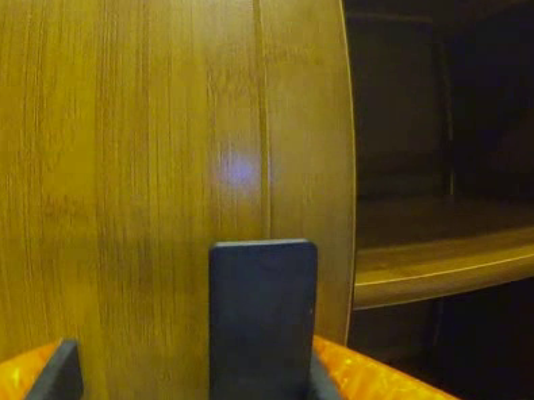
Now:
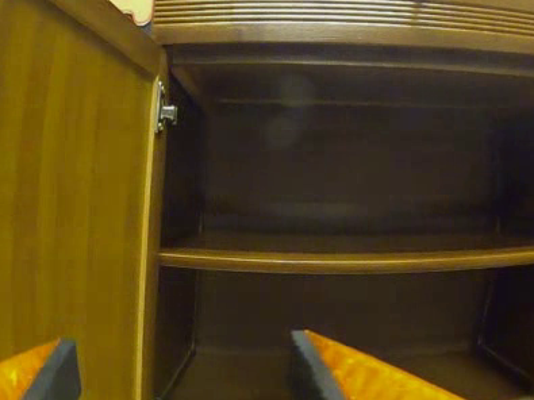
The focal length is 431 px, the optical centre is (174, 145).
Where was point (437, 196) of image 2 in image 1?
[359, 145]
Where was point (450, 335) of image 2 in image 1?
[394, 338]
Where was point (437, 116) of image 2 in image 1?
[351, 32]
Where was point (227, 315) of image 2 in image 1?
hidden
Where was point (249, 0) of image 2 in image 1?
out of view
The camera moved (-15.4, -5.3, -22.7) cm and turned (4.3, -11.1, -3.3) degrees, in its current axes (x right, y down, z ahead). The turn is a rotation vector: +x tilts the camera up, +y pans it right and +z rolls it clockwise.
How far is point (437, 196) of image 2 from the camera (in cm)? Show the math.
Match in image 1: (359, 145)
Lens distortion: too large to triangulate
Depth by eye ≈ 67.6 cm
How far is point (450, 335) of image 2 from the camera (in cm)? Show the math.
Match in image 1: (394, 338)
Lens distortion: too large to triangulate
Depth by eye ≈ 63.2 cm
